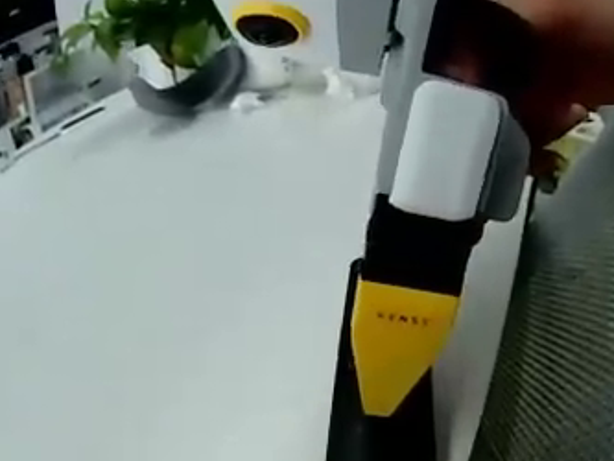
Q: Who's farther from the camera here, the point at <572, 439> or the point at <135, 419>?
A: The point at <135, 419>.
Q: Tell me: the point at <493, 122> or the point at <305, 327>, which is nearer the camera?
A: The point at <493, 122>.
Q: Distance between the point at <135, 419> and the point at <205, 430> please
Measure in meters.
A: ~0.038 m.
Q: How far is the point at <572, 439> away from the point at <305, 327>? Measure in meters.
A: ~0.129 m.
Q: Which of the two, the point at <205, 430> or the point at <82, 386>, is further from the camera?
A: The point at <82, 386>.
